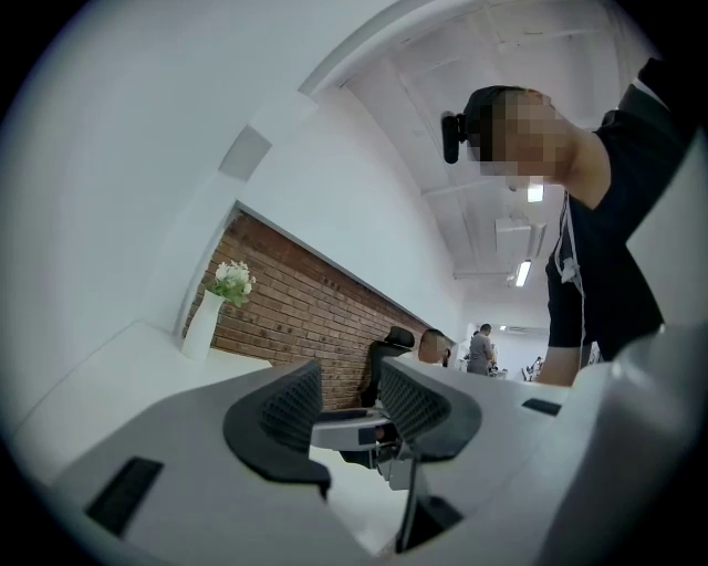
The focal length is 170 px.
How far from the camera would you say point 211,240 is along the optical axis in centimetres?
57.1

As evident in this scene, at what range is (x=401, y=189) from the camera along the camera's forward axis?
163.3cm

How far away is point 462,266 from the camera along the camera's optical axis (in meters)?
3.268

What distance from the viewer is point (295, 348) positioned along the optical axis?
3.249 feet

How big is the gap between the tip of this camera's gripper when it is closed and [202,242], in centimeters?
74.0

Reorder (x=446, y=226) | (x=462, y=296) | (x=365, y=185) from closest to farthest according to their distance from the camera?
(x=365, y=185)
(x=446, y=226)
(x=462, y=296)

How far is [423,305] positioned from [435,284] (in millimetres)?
535

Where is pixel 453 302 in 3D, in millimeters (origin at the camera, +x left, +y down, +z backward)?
(-2149, 450, -3280)

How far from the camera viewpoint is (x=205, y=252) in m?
0.545

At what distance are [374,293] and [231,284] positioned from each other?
1.217 meters

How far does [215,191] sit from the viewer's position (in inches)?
20.19

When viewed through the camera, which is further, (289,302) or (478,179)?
(478,179)

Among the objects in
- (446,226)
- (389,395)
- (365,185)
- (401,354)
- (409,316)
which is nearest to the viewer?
(389,395)

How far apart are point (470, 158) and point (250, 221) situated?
7.416 ft

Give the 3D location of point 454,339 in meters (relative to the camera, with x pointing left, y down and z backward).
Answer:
(-2.429, 1.410, -3.555)

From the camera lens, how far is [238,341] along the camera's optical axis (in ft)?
2.465

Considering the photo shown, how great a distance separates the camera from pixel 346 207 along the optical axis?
3.586 ft

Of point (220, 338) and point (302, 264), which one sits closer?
point (220, 338)

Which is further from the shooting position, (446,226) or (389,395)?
(446,226)

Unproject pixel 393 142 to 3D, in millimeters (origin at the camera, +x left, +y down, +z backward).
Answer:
(-441, -1535, -1500)

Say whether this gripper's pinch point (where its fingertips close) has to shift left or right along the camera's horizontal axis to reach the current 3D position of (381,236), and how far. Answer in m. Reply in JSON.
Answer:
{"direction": "right", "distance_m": 0.230}

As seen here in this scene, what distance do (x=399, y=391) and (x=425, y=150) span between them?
7.176 ft

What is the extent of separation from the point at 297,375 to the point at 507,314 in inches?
193.82

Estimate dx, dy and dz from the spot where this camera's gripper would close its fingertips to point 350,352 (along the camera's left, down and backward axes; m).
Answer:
(0.032, 0.533, -1.214)

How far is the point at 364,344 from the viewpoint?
1449mm

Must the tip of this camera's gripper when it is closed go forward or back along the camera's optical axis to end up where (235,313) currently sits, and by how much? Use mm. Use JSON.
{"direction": "forward", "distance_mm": 636}

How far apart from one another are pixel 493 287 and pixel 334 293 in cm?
440.5
